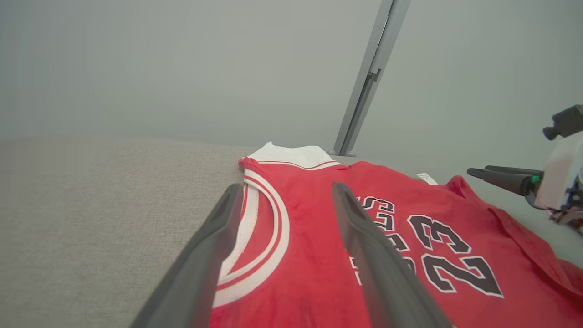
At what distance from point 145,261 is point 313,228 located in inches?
5.72

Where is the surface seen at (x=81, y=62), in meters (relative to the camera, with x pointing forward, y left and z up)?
(0.475, 0.466, 0.248)

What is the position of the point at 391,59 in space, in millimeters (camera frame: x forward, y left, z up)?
(595, -268, 308)

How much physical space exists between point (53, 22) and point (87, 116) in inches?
8.07

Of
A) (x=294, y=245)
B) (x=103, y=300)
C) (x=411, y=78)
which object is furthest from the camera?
(x=411, y=78)

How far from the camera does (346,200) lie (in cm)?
9.1

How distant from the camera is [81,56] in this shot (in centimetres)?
46.9

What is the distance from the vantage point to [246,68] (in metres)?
0.547

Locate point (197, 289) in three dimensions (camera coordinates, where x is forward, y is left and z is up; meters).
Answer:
(0.060, 0.025, -0.031)

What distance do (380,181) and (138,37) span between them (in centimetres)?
57.1

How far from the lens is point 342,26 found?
1.743 ft

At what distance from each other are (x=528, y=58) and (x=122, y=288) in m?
1.063

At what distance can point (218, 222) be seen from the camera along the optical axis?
3.16 inches

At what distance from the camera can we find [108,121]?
1.823 feet

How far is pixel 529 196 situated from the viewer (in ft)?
0.897

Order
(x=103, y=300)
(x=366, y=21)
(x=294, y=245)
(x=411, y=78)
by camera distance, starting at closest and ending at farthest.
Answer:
(x=103, y=300)
(x=294, y=245)
(x=366, y=21)
(x=411, y=78)

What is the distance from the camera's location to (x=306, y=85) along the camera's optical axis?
0.596 meters

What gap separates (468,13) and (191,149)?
749 mm

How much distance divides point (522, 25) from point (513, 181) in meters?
0.626

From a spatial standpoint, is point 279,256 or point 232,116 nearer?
point 279,256

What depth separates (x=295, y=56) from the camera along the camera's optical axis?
55.1 centimetres

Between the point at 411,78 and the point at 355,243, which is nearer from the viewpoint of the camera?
the point at 355,243

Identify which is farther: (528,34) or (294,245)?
(528,34)
